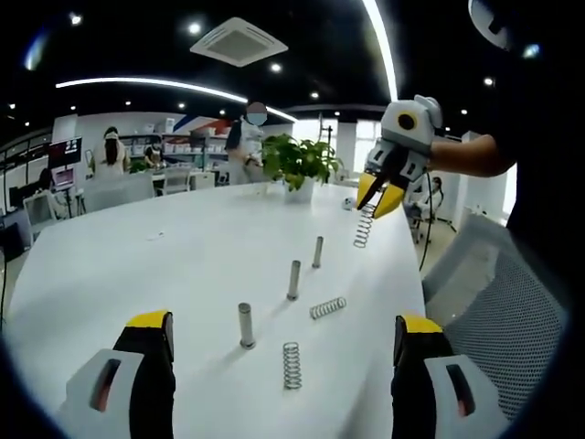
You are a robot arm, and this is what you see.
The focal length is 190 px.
How much farther than the spot at (196, 368) is the spot at (174, 185) from the camera?
[A] 7.7 m
[B] 13.7 m
[C] 4.3 m
[D] 2.4 m
D
If I'm looking through this camera, how far away is the spot at (420, 150)? Roughly is fine.
0.2 m
Which is nearer to us in this shot, the spot at (215, 240) or the spot at (215, 112)?
[A] the spot at (215, 112)
[B] the spot at (215, 240)
B
